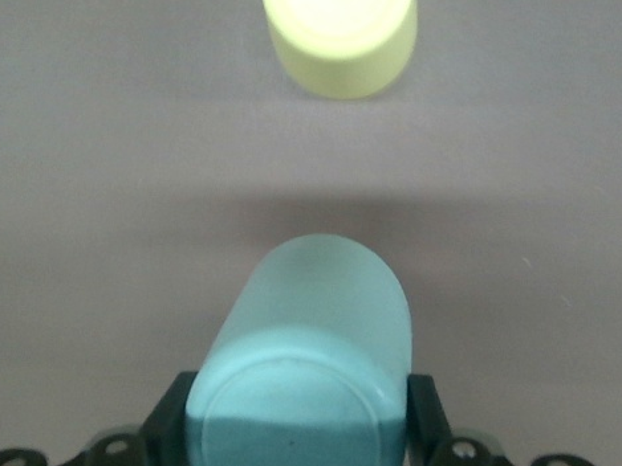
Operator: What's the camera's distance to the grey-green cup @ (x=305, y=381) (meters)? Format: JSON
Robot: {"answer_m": 0.126}
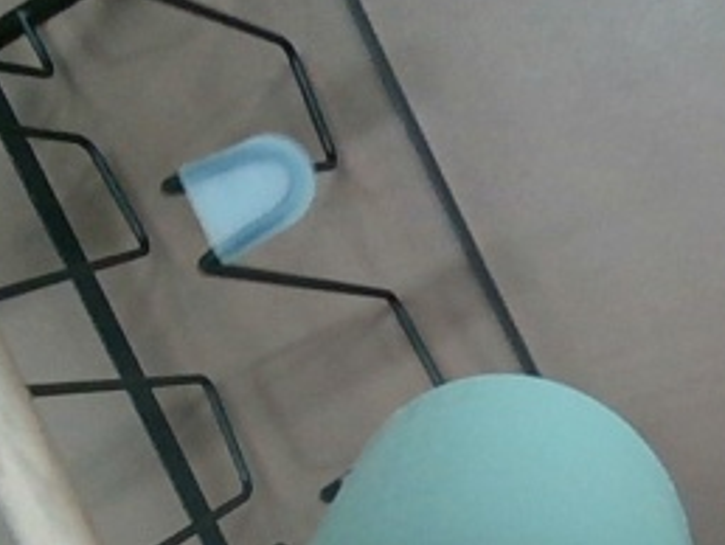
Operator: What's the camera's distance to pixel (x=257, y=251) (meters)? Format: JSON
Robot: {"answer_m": 0.387}
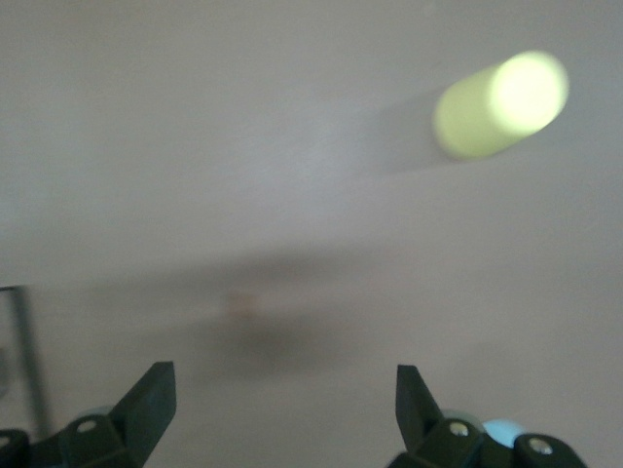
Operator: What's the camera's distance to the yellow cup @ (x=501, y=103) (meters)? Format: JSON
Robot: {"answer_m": 0.277}
